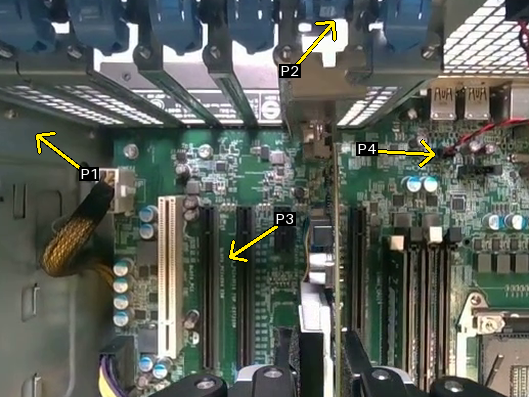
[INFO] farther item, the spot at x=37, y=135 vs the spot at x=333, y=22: the spot at x=37, y=135
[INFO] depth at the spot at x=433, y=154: 214 mm
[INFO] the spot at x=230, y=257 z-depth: 227 mm
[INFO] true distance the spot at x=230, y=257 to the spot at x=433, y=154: 125 mm
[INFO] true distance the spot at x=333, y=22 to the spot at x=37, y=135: 133 mm
